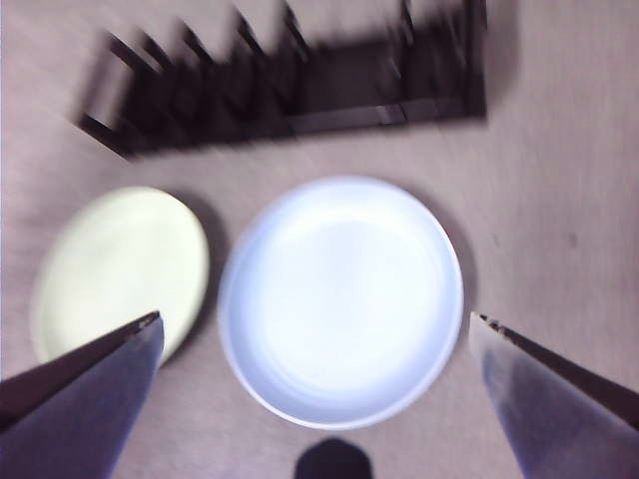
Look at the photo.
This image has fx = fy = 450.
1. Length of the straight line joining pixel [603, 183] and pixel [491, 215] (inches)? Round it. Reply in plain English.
My estimate is 3 inches.
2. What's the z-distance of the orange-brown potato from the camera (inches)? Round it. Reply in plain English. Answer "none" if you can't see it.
none
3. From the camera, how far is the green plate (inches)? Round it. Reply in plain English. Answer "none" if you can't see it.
The green plate sits about 19 inches away.
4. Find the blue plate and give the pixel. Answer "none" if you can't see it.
[339, 299]
